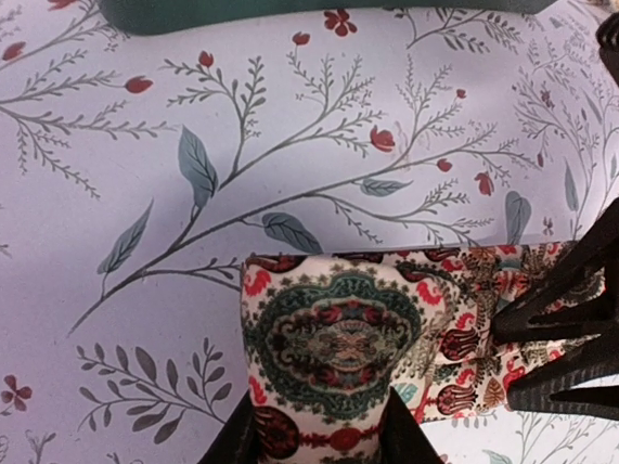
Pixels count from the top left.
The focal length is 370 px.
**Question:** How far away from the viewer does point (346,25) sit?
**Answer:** Looks like 15.0cm.

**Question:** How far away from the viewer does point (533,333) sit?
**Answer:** Looks like 13.4cm.

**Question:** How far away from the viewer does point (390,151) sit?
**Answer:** Looks like 14.4cm.

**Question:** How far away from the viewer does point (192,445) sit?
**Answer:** Looks like 10.3cm.

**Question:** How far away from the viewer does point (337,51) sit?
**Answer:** Looks like 14.6cm.

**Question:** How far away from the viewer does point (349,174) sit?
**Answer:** Looks like 13.7cm.

